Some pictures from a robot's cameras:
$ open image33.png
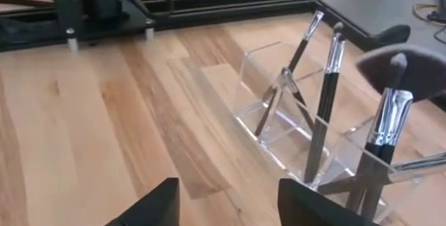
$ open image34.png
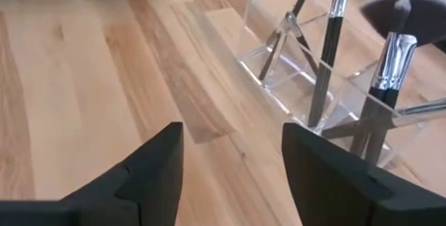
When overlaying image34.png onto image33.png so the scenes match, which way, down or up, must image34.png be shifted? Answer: down
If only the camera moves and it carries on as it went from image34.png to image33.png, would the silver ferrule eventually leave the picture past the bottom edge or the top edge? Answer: the bottom edge
